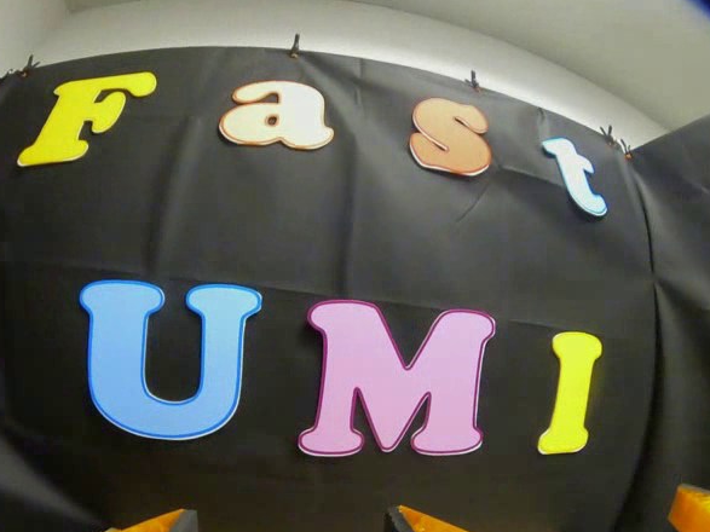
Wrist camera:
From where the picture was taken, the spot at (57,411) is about 54.0 cm away.
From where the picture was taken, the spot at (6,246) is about 58.9 cm away.
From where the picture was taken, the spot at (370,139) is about 83.4 cm away.
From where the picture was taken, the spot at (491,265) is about 80.4 cm away.
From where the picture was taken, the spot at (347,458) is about 64.0 cm away.
